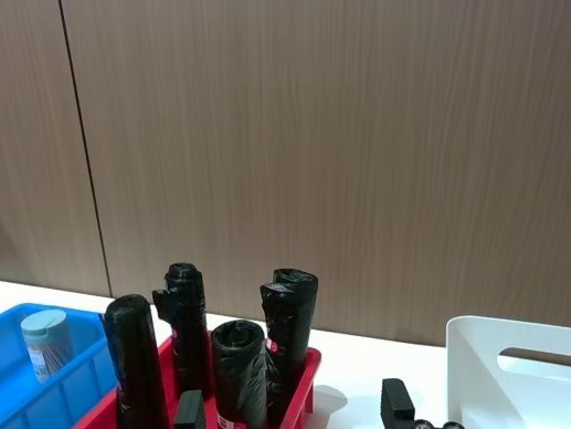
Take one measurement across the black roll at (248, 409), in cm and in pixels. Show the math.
Actual size ≈ 3.7 cm
Edge pixels: (218, 411), (265, 408)
Apparent size = √((265 − 218)² + (411 − 408)²) = 47 px
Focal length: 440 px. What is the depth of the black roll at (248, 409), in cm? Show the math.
Depth = focal length × actual size ÷ apparent size = 440 × 3.7 ÷ 47 = 34.6 cm
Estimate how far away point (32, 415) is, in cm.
40.8
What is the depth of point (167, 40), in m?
0.576
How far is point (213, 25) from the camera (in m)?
0.552
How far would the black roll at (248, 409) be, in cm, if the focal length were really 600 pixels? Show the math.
Depth = focal length × actual size ÷ apparent size = 600 × 3.7 ÷ 47 = 47.2 cm
